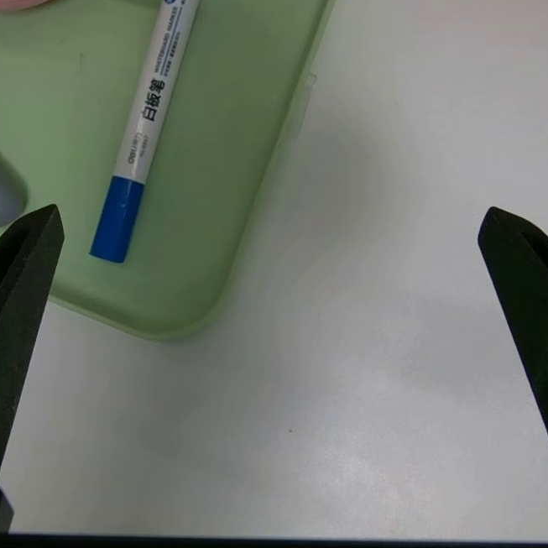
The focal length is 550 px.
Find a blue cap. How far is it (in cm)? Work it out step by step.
Position in the image: (126, 190)
Opposite edges: (106, 259), (128, 180)
Size in the image = √((128 - 106)² + (259 - 180)²) = 82 px
True size ≈ 3.8 cm
Depth = focal length × true size / size in the image = 550 × 3.8 / 82 = 25.5 cm
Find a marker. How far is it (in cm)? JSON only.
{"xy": [178, 1], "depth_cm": 24.5}
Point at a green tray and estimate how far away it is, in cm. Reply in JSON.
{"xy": [33, 68], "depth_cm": 27.0}
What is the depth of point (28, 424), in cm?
26.6
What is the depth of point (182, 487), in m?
0.255
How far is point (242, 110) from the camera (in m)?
0.256
